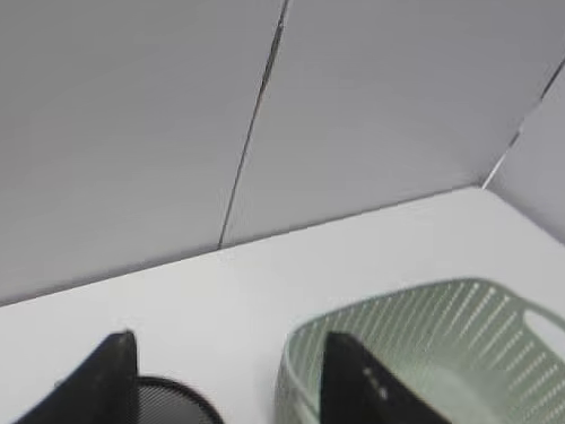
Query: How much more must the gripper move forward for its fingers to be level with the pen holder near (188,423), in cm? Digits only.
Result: 12
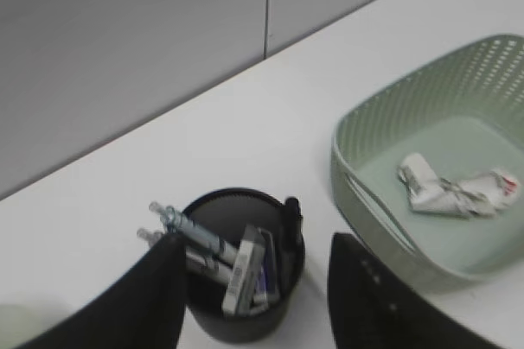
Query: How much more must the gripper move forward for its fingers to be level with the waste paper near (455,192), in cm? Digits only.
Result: 21
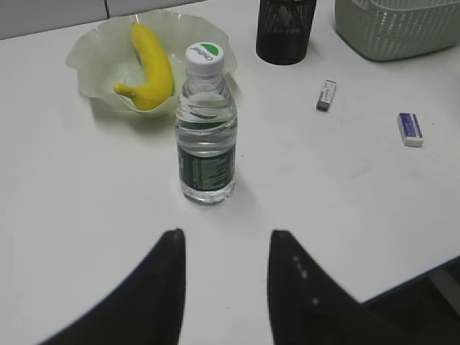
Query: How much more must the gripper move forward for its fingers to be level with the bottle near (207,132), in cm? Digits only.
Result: 23
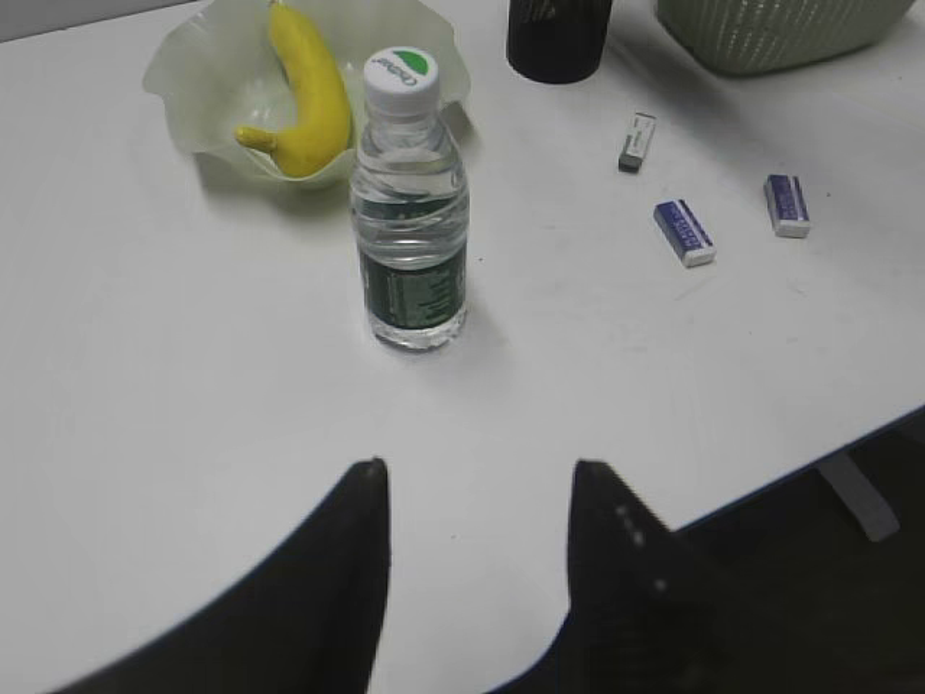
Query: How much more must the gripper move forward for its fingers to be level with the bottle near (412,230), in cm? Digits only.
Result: 22
